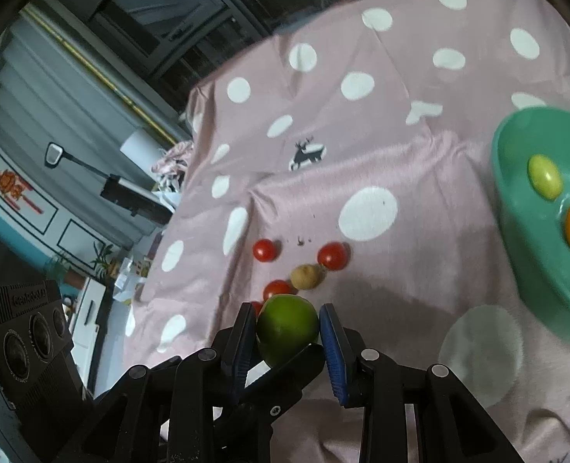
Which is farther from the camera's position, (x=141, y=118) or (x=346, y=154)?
(x=141, y=118)

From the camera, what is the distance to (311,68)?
0.448 metres

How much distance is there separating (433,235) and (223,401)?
0.654 ft

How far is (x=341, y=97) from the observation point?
39.8 centimetres

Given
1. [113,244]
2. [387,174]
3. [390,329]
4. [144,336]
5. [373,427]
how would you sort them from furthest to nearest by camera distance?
[113,244] > [144,336] > [387,174] > [390,329] > [373,427]

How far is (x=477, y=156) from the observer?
16.8 centimetres

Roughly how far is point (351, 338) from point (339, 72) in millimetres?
502

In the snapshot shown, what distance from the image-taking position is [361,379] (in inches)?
2.62

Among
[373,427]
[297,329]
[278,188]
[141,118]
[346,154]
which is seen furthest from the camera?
[141,118]

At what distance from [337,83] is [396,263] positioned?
1.291ft

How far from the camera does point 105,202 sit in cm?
156.0

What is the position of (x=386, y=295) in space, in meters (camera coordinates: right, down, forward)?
(0.086, 0.053, 0.184)

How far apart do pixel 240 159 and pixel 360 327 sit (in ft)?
1.468

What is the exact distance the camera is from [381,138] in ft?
0.961

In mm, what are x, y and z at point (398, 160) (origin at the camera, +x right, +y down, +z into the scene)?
(126, -81, 237)

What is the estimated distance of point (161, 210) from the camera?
4.344ft

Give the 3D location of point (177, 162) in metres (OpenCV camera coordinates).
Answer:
(-0.351, -0.233, 0.707)

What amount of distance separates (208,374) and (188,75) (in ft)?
4.812

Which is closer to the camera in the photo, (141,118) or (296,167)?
(296,167)

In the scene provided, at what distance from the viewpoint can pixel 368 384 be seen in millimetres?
64

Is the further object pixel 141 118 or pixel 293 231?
pixel 141 118

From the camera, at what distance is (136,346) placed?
347mm

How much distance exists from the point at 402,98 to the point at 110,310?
2.277m
